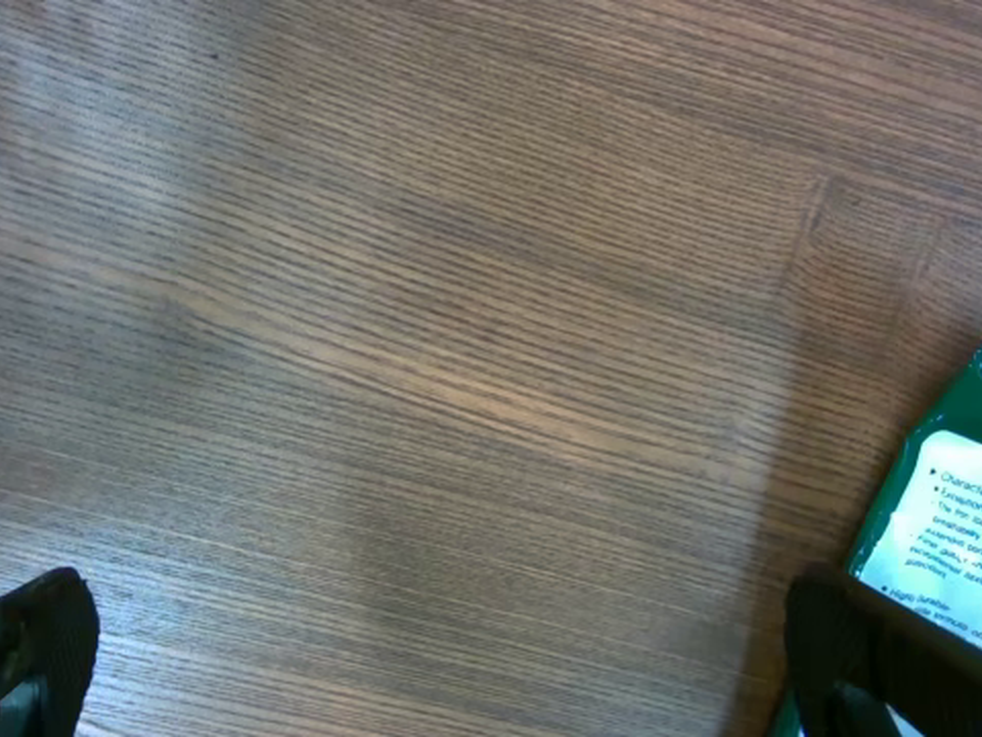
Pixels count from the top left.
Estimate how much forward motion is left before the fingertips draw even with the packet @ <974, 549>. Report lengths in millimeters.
77 millimeters.
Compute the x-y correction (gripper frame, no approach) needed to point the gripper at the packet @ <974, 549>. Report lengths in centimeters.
15.4 centimeters to the right and 5.7 centimeters down.
